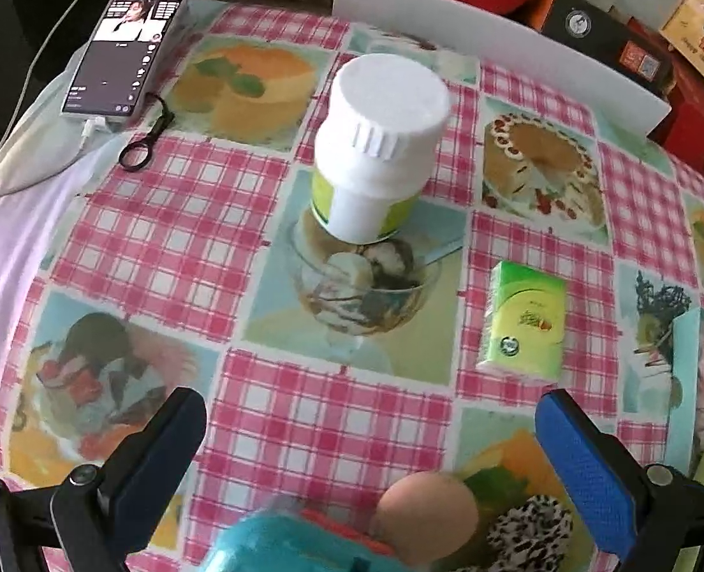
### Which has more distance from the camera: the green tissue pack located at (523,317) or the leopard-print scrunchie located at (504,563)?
The green tissue pack

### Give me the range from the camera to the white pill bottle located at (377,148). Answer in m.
~0.15 m

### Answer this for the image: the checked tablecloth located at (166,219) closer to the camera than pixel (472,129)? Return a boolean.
True

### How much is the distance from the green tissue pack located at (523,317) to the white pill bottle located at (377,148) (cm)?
~12 cm

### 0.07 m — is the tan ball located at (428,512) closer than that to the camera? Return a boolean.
False

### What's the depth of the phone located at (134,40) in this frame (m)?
~0.23 m

